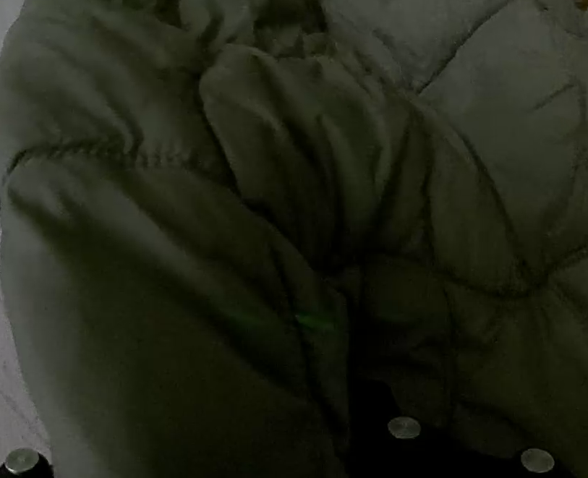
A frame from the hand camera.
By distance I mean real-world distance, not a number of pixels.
pixel <498, 160> → pixel <142, 178> length:
12.8 cm.
pixel <142, 178> depth (from camera):
9.1 cm.
sensor-to-pixel <498, 160> distance:
15.4 cm.
